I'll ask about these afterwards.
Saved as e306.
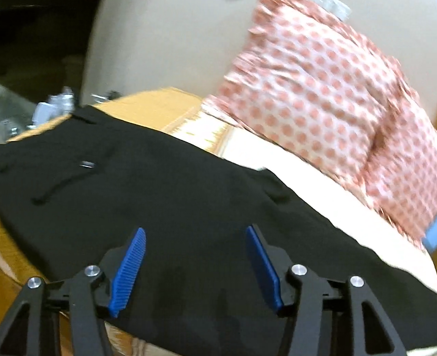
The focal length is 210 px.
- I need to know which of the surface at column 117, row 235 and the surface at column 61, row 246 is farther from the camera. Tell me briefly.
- The surface at column 117, row 235 sits farther back.
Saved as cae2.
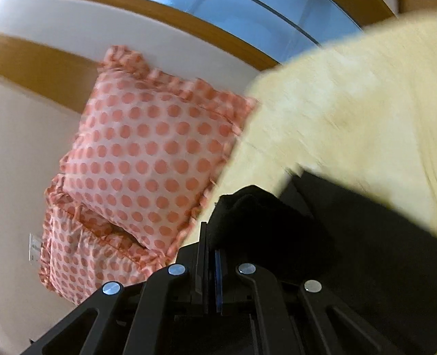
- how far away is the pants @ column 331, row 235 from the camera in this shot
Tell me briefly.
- Maybe 0.120m.
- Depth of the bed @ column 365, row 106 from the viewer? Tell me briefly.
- It's roughly 0.137m from the lens.
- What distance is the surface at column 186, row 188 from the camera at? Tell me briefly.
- The camera is 0.433m from the surface at column 186, row 188.
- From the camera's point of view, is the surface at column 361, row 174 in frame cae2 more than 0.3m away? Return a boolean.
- false
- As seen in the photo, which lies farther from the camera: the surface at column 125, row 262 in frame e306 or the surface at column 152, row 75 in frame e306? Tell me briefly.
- The surface at column 152, row 75 in frame e306.
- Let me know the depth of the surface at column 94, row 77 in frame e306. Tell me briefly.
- I'd estimate 0.710m.
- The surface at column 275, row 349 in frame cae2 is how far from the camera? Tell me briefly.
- The camera is 0.041m from the surface at column 275, row 349 in frame cae2.
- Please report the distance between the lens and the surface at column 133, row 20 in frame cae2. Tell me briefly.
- That's 0.484m.
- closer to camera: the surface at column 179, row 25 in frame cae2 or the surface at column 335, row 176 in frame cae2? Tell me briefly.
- The surface at column 335, row 176 in frame cae2 is nearer.
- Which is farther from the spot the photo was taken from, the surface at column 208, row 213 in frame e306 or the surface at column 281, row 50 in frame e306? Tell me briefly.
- The surface at column 281, row 50 in frame e306, it's more distant.
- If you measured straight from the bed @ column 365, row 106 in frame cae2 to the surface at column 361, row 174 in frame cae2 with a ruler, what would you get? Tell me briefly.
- I get 0.062m.
